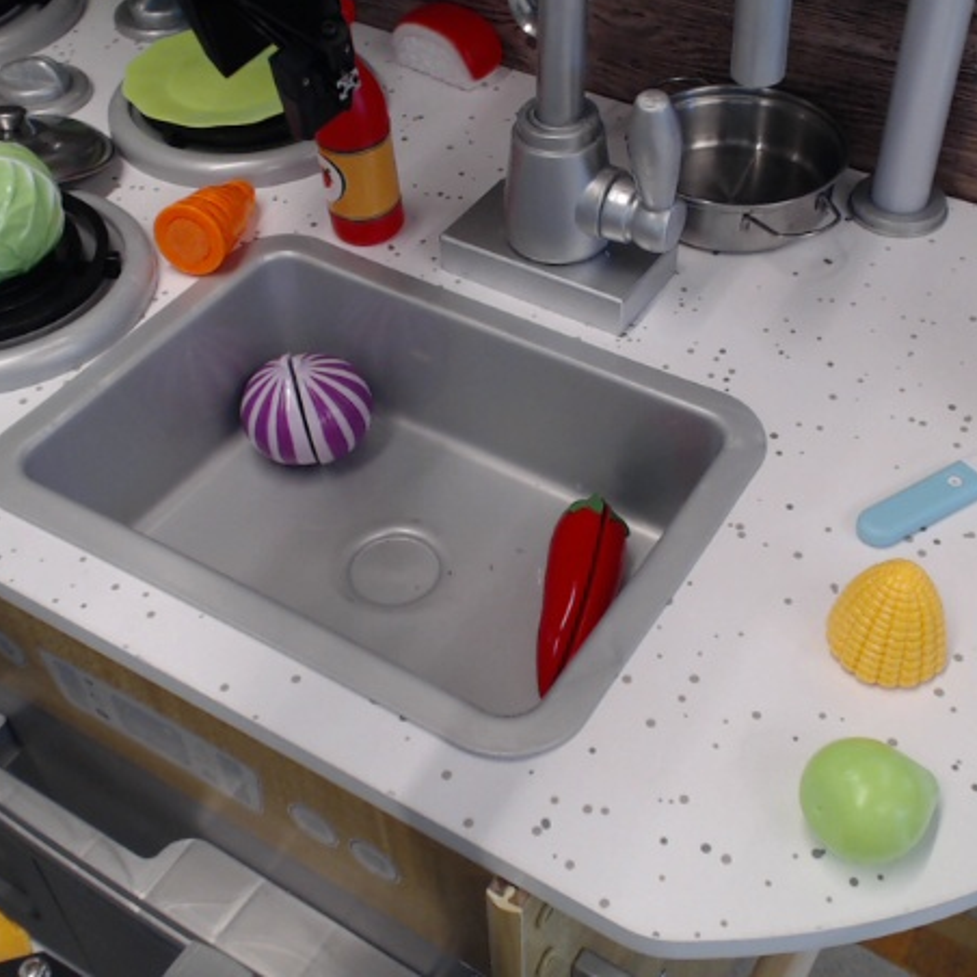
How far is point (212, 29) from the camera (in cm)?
51.8
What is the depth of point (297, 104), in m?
0.485
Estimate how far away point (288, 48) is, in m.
0.468
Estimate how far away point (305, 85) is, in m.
0.476
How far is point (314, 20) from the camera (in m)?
0.455
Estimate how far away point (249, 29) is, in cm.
53.3
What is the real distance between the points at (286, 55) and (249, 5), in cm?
3.1
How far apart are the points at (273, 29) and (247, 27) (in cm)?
5.9
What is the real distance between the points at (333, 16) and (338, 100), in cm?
5.8
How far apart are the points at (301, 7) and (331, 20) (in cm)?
1.2
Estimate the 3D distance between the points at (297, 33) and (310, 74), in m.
0.015
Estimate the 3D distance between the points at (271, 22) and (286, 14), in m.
0.024
